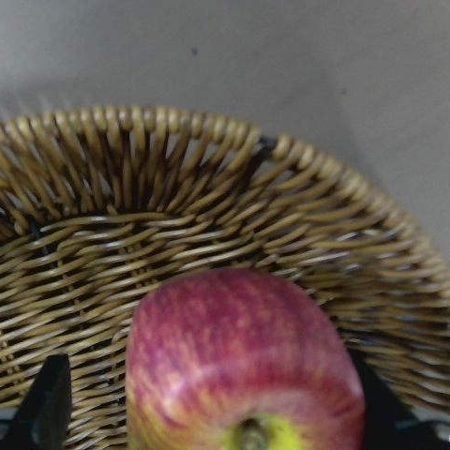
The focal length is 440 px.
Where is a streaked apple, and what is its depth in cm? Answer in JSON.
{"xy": [239, 366], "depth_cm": 11.1}
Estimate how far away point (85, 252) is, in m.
0.161
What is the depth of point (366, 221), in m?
0.138
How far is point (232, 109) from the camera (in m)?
0.152
